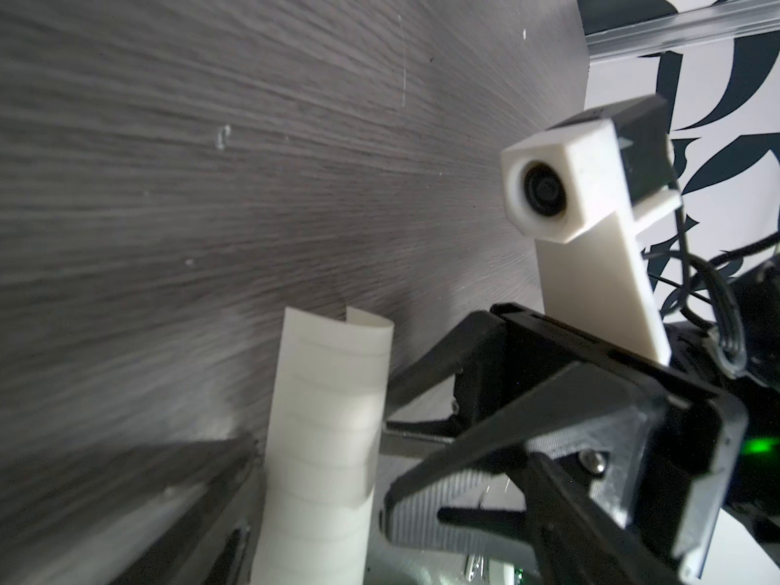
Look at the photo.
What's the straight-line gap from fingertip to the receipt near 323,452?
roughly 0.019 m
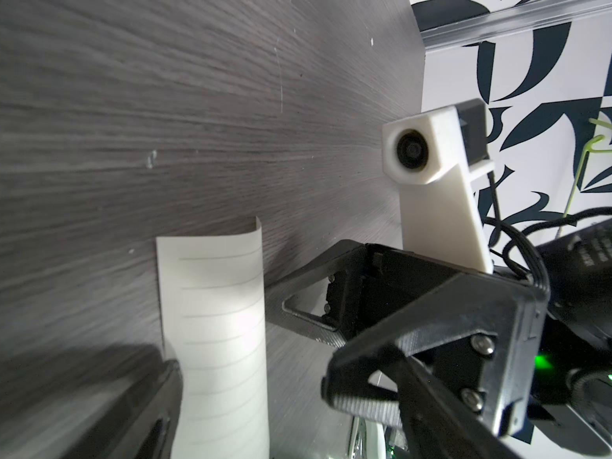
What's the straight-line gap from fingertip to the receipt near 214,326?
roughly 0.031 m
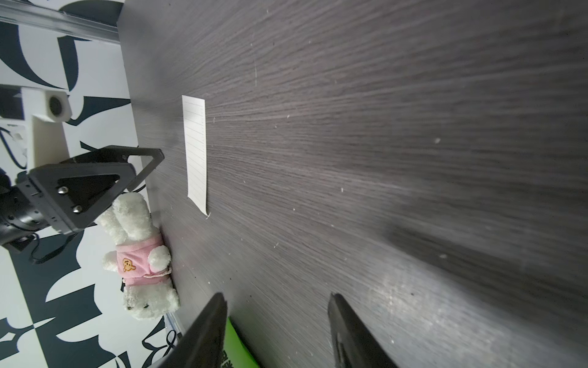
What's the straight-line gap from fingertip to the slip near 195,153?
roughly 0.236 m
